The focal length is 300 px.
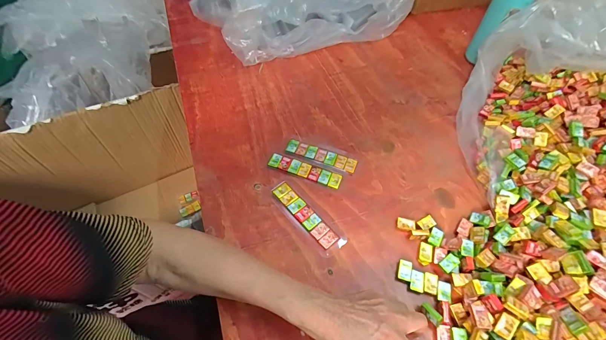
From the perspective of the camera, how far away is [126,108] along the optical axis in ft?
2.21

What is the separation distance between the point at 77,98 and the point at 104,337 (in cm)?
95.4

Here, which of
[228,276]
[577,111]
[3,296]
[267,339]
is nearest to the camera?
[3,296]

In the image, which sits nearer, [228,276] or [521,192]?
[228,276]

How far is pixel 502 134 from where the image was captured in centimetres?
51.1

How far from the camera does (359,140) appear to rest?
0.53 metres

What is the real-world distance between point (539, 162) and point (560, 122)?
105mm

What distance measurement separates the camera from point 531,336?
12.64 inches

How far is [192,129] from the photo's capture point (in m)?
0.54

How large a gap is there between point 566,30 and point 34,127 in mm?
974

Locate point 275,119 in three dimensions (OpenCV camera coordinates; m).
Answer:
(-0.051, -0.094, 0.552)

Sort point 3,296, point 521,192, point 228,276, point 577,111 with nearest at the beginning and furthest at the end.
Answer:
1. point 3,296
2. point 228,276
3. point 521,192
4. point 577,111

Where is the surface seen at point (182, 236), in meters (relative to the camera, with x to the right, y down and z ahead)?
(-0.132, 0.072, 0.323)

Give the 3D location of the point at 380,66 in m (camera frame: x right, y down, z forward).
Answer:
(0.169, -0.227, 0.648)

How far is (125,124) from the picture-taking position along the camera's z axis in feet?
2.30

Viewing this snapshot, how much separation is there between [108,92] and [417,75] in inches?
35.88

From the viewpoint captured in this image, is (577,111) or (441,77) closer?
(577,111)

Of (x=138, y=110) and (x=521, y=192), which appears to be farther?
(x=138, y=110)

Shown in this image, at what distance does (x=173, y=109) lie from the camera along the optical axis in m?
0.75

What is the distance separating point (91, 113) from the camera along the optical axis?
2.121 ft

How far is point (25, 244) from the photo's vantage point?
20.7 cm

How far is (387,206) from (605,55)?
37.6 centimetres

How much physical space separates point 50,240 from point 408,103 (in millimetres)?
569
